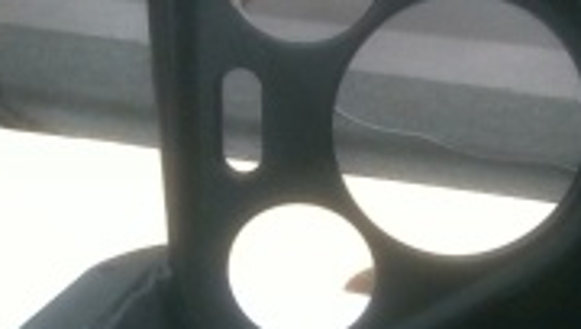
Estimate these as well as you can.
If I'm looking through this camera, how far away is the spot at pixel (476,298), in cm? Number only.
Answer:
8.2
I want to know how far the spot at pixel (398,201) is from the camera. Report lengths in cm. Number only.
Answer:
36.5
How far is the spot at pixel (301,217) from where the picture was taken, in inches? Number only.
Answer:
14.4
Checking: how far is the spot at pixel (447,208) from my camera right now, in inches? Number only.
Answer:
14.0
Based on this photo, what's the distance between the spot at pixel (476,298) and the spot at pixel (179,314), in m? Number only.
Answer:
0.037
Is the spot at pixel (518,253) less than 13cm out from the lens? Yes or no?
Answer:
yes
